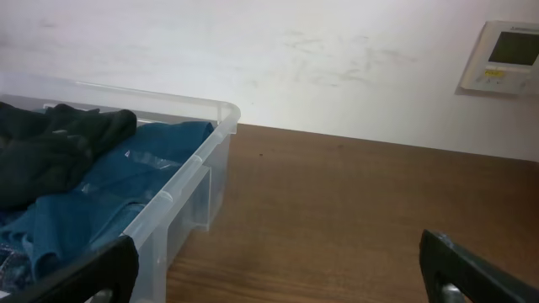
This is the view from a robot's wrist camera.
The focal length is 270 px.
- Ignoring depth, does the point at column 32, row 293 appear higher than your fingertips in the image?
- No.
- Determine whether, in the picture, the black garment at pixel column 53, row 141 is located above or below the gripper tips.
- Above.
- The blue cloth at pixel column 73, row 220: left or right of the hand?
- Left.
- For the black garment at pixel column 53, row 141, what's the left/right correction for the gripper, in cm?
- Left by 19.6 centimeters.
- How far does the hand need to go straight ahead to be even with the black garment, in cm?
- 15.5 centimeters.
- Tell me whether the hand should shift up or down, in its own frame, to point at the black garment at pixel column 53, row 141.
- Down.
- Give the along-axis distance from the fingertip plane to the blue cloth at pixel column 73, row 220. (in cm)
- 9.1 centimeters.
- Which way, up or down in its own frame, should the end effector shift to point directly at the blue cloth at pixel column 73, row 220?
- Down.
